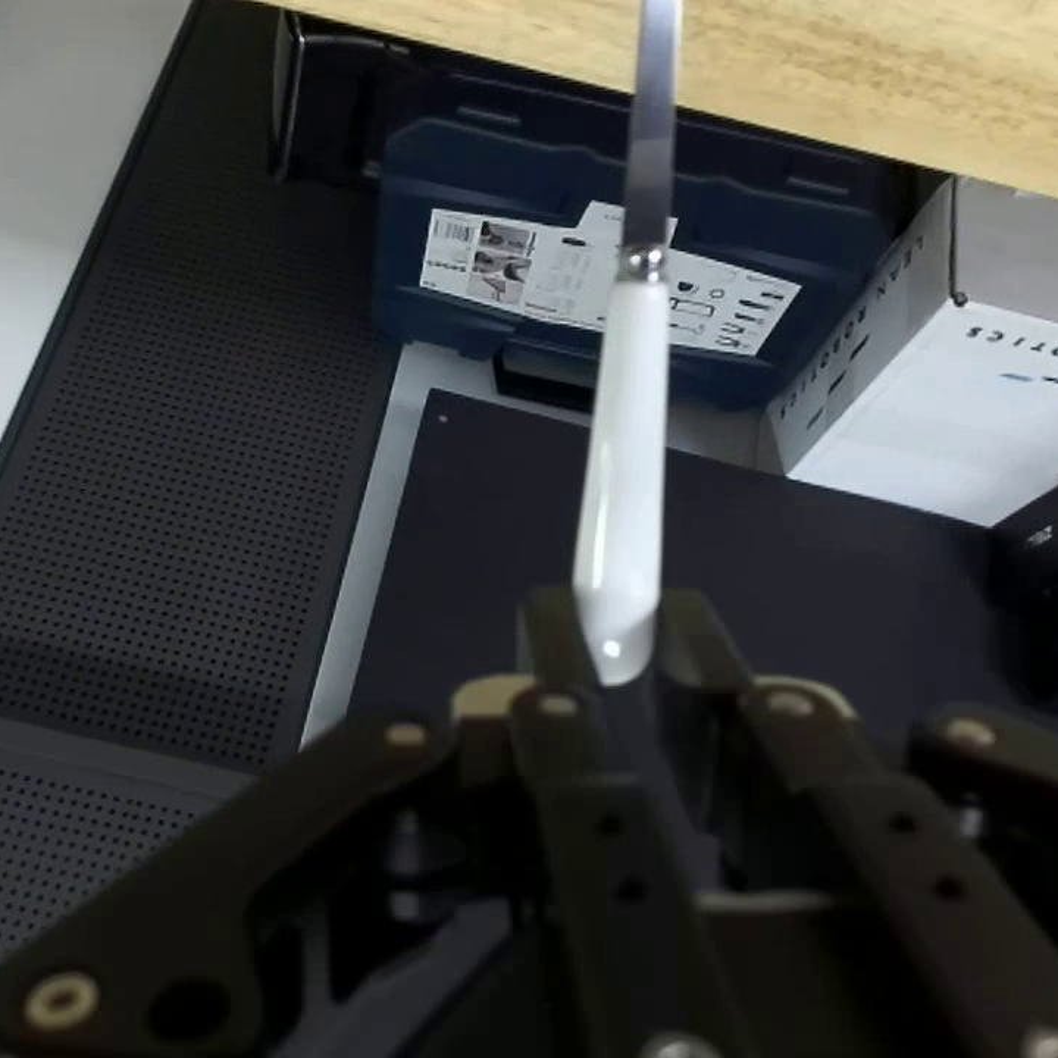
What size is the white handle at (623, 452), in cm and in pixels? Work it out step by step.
Real span: about 5.9 cm
Edges: (611, 685), (632, 280)
Span in pixels = sqrt((632 - 611)^2 + (685 - 280)^2) = 406 px
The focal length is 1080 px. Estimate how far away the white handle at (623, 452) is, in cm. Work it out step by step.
Distance = focal length * real span / span in pixels = 1080 * 5.9 / 406 = 15.7 cm
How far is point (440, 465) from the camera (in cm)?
91.5
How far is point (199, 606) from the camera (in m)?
0.89
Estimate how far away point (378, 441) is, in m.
0.97
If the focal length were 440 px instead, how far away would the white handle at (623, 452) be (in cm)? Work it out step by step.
Distance = focal length * real span / span in pixels = 440 * 5.9 / 406 = 6.4 cm
